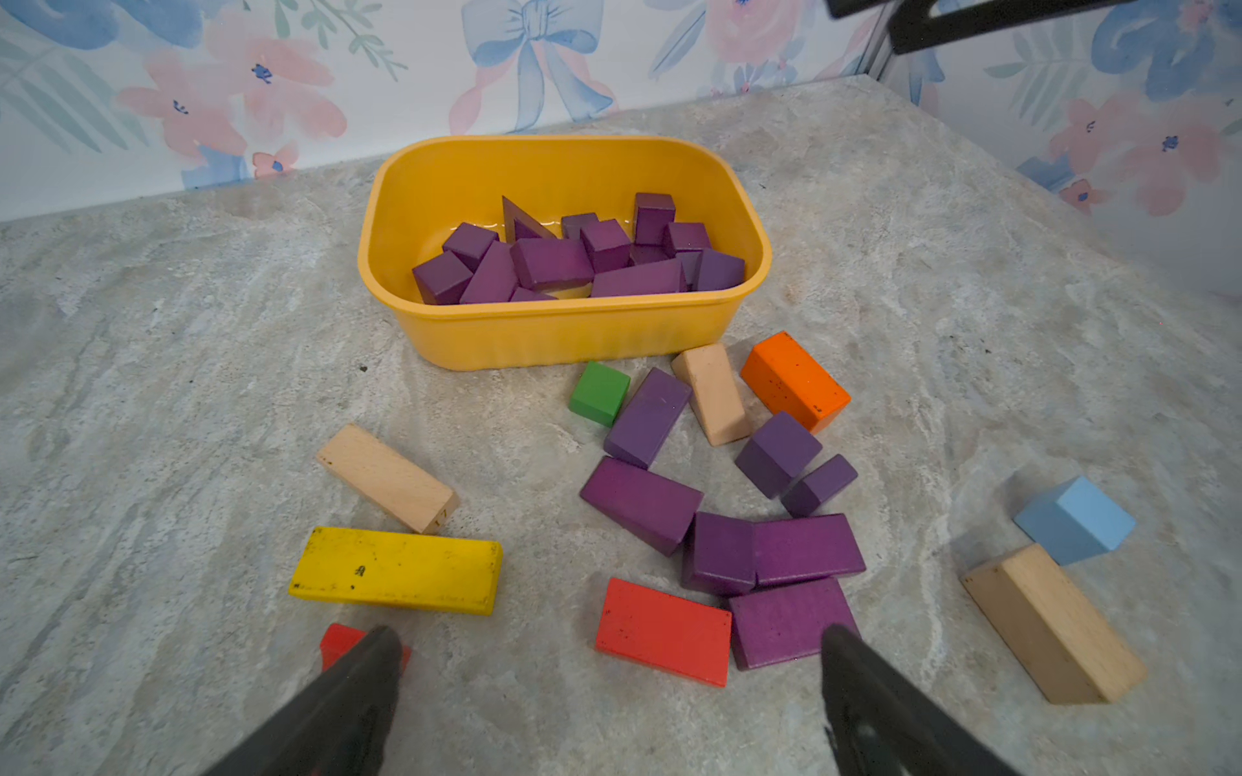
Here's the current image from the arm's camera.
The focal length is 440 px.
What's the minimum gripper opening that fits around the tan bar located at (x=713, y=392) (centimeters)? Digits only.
3.3
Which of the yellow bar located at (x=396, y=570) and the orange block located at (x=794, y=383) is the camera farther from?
orange block
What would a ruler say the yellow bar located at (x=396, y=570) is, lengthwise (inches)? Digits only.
3.6
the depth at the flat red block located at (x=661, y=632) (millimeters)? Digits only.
200
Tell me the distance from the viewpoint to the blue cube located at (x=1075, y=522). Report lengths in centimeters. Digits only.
23.1
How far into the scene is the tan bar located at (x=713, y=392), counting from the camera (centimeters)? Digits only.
27.5
